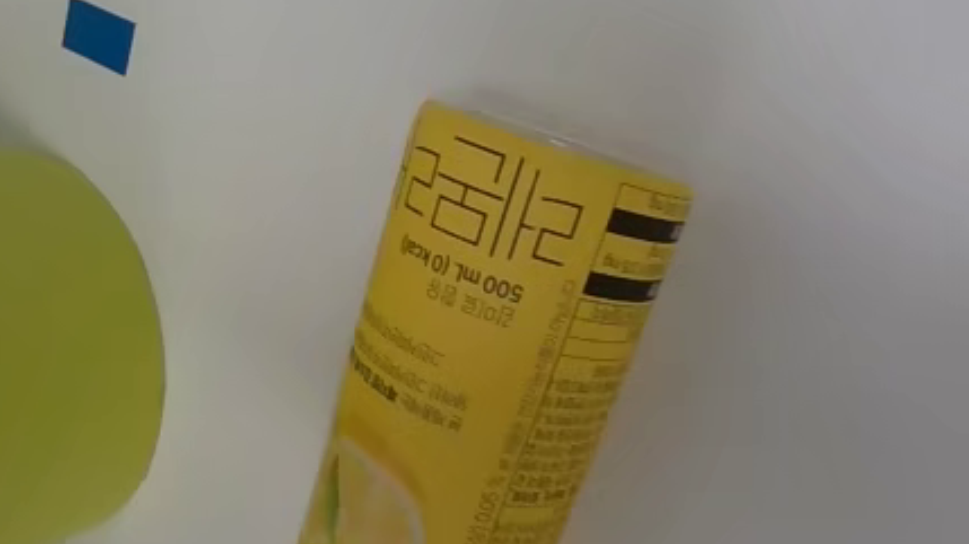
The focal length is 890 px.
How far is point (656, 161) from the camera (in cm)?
21.9
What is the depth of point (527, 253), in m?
0.175
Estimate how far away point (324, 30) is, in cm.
26.8
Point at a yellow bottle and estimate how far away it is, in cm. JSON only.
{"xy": [477, 454], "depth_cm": 18.9}
